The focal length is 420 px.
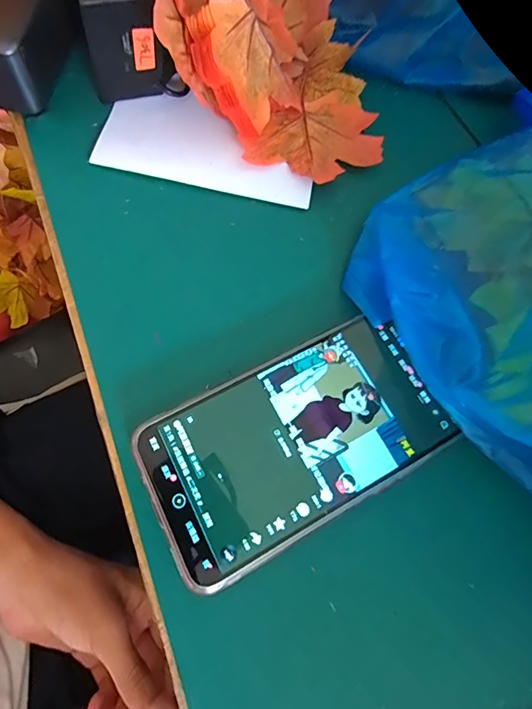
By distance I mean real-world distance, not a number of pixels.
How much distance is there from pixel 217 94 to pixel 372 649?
29.7cm

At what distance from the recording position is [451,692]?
21.5 cm

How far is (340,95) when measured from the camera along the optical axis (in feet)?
0.929

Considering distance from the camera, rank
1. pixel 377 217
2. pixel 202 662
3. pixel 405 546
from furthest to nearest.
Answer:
pixel 377 217 → pixel 405 546 → pixel 202 662

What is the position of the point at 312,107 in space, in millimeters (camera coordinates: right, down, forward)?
(31, -176, 282)

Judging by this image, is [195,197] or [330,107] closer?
[195,197]

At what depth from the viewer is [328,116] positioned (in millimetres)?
282

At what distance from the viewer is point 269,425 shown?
0.218 m

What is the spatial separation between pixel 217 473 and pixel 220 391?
38 millimetres

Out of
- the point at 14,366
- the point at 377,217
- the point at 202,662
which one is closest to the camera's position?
the point at 202,662

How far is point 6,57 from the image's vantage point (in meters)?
0.197

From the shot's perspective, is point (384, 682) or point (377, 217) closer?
point (384, 682)

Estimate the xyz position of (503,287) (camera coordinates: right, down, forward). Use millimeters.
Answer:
(127, -40, 248)

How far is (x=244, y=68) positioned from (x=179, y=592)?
0.917ft

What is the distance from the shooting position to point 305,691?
0.675 feet

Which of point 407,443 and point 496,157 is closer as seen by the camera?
point 407,443

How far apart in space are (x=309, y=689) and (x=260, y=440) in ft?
0.334

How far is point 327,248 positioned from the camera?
0.257 metres

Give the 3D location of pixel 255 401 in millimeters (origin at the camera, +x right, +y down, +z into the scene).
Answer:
(-8, 21, 219)

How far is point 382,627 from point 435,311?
0.146 metres

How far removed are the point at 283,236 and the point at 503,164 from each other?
5.54 inches

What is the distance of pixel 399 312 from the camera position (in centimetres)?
22.6

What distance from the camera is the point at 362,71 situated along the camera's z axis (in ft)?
0.957
